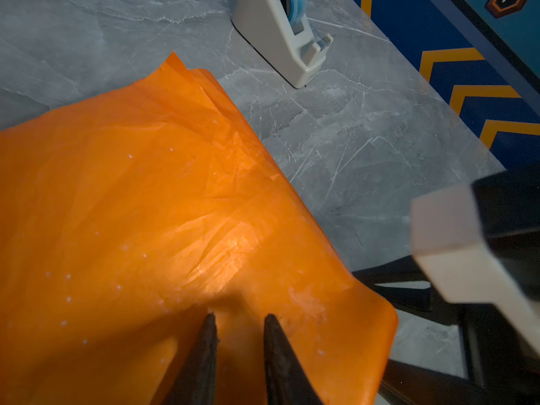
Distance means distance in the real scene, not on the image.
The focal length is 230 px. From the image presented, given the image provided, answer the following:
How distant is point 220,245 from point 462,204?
0.10m

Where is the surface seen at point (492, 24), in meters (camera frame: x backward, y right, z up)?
(-0.399, 0.347, 0.262)

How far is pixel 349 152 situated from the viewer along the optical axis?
11.13 inches

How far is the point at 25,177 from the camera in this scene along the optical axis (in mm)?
78

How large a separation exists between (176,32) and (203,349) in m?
0.28

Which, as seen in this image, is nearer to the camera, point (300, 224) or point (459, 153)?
point (300, 224)

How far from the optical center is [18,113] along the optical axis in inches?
5.68

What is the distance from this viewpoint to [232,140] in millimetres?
124

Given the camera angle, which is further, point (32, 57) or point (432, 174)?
point (432, 174)

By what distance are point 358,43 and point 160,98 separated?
14.69 inches

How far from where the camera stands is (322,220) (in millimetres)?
233

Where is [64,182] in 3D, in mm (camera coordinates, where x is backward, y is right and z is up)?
(-83, -83, 8)

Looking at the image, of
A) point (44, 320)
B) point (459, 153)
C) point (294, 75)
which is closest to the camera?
point (44, 320)

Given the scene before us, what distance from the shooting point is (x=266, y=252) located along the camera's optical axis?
0.11 metres

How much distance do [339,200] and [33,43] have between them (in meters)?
0.31

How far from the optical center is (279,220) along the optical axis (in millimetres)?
123

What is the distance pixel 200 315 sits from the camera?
0.09 meters
